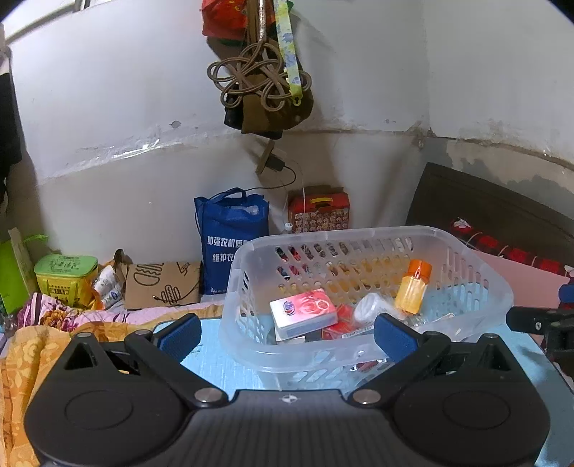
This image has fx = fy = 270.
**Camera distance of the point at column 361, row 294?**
37.9 cm, roughly.

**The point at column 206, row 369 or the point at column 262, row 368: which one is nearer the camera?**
The point at column 262, row 368 is closest.

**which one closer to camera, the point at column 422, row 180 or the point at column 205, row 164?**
The point at column 205, row 164, by the look of it.

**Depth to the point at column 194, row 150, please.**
I'd say 89.3 cm.

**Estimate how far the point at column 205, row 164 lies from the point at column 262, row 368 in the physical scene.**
Around 91.0 cm.

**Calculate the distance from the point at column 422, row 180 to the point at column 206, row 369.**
It comes to 135.7 cm.

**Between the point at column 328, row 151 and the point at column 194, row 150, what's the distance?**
55.3 cm

